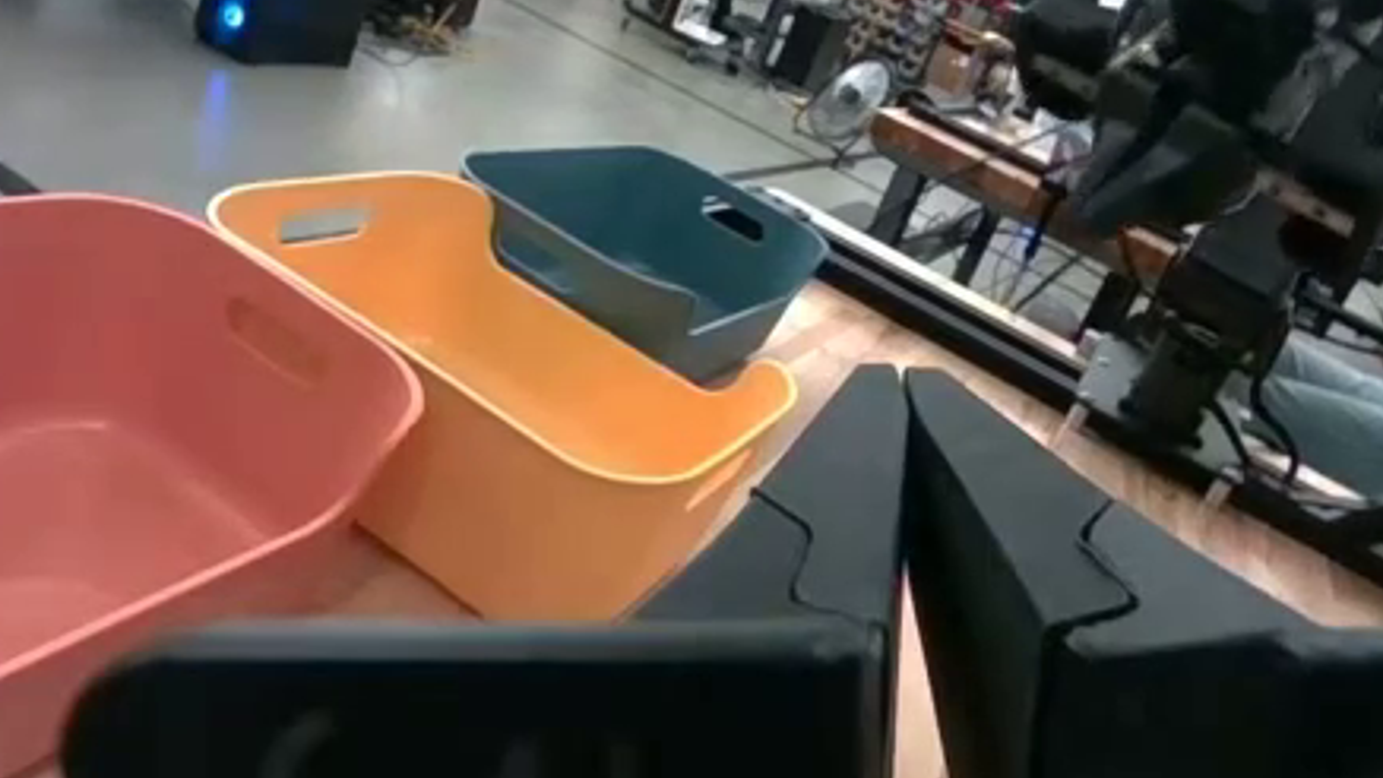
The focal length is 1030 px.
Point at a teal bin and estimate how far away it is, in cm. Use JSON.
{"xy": [634, 235], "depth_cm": 64.9}
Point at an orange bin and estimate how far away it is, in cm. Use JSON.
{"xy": [555, 485], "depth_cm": 30.3}
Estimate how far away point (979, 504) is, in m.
0.075
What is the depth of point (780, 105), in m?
4.973
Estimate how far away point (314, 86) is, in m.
3.255
